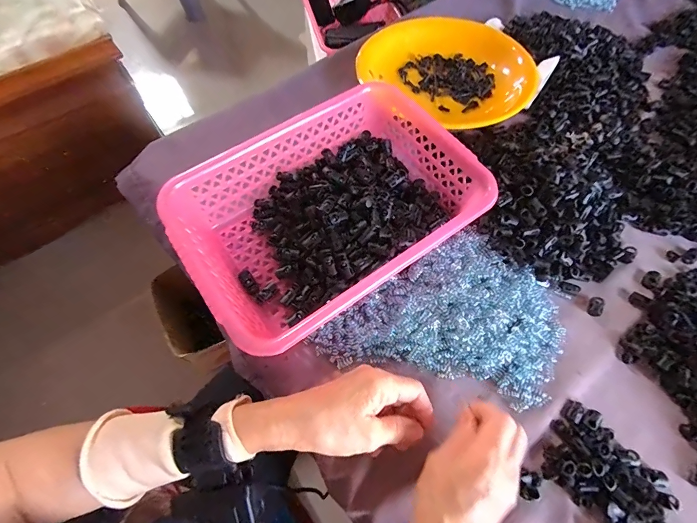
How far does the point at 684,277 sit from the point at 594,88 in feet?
0.906

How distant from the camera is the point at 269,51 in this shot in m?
1.912

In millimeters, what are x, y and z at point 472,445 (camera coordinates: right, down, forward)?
(95, 141, 277)

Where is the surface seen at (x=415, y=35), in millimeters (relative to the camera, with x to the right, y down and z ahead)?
(101, -341, 547)

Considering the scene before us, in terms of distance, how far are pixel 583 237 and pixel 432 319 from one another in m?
0.204

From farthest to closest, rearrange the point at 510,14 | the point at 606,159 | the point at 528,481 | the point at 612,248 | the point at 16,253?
the point at 16,253, the point at 510,14, the point at 606,159, the point at 612,248, the point at 528,481

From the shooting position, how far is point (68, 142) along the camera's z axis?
31.56 inches

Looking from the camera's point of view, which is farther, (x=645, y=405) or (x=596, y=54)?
(x=596, y=54)

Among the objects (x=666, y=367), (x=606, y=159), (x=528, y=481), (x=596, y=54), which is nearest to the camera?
(x=528, y=481)

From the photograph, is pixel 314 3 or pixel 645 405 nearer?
pixel 645 405

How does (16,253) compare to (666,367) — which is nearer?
(666,367)

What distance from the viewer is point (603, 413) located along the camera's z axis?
0.353 m

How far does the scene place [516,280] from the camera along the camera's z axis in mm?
391

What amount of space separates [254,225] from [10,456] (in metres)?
0.283

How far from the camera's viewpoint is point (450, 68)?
1.792 ft

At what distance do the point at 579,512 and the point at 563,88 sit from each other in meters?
0.506

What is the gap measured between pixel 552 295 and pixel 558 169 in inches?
5.46

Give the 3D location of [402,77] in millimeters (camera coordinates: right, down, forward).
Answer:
(82, -279, 549)

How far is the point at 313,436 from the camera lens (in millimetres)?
266

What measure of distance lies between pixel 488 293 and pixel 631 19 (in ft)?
2.008

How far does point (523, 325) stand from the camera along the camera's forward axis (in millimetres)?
372

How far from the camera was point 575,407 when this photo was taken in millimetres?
351

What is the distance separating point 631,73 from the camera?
1.798 feet
